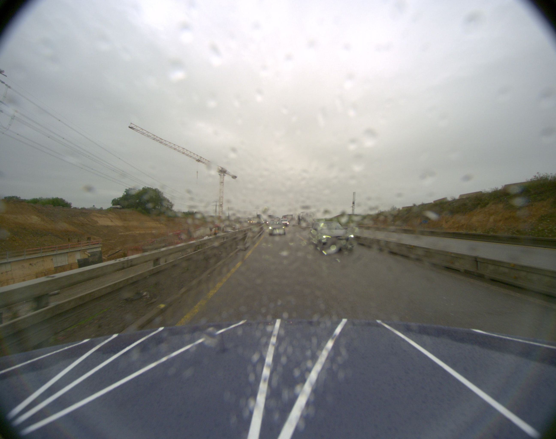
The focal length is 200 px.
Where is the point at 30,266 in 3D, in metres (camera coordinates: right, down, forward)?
(-37.37, 6.75, 29.32)

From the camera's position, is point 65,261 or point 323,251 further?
point 65,261

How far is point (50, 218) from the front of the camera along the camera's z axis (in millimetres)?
50599

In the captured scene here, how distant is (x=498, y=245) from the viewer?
10.7 m

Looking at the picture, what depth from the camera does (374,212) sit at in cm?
4431

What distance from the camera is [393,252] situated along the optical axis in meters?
8.38

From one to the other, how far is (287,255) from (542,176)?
73.3 ft

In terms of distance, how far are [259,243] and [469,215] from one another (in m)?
22.5

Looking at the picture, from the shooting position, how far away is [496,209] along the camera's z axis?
18056 millimetres

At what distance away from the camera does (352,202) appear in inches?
2993

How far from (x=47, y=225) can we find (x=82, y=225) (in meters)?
13.0

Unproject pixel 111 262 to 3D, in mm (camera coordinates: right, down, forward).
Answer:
(-41751, 10198, 48695)

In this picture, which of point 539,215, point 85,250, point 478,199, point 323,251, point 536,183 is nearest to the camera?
point 323,251

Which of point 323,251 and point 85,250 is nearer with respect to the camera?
point 323,251

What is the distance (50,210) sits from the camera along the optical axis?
5522 cm

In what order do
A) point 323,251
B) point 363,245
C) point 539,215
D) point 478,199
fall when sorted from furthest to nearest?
point 478,199, point 539,215, point 363,245, point 323,251

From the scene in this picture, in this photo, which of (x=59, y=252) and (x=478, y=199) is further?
(x=59, y=252)

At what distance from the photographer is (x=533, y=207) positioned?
48.0ft

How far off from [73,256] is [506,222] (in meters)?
59.5

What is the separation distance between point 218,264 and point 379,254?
7.10m

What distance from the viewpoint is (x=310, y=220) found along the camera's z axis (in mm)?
47792

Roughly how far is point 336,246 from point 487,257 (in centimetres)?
584

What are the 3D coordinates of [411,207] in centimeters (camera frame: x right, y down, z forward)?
(2515, -267, 3712)
